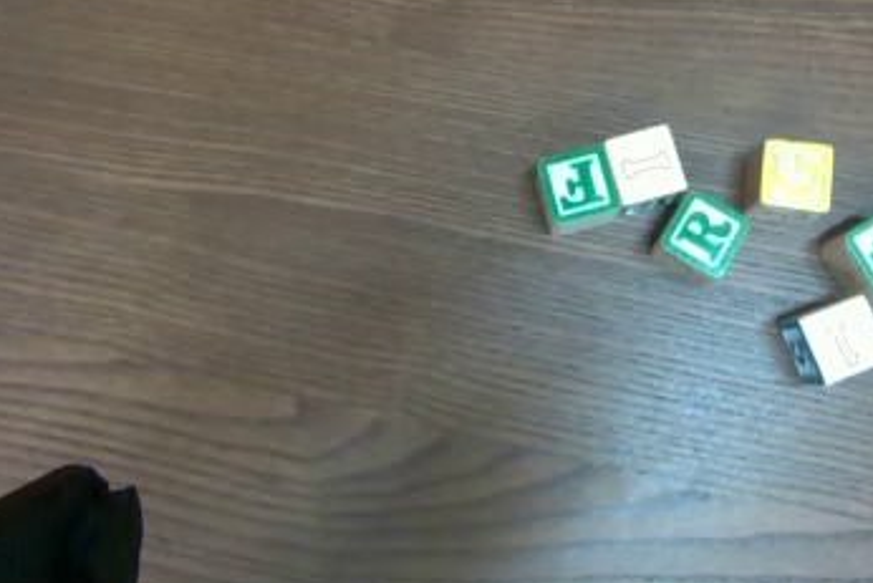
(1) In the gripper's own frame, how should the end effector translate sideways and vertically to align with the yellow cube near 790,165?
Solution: The gripper should go 12.0 cm to the right and 6.1 cm down.
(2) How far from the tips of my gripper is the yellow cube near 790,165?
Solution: 29.4 cm, roughly.
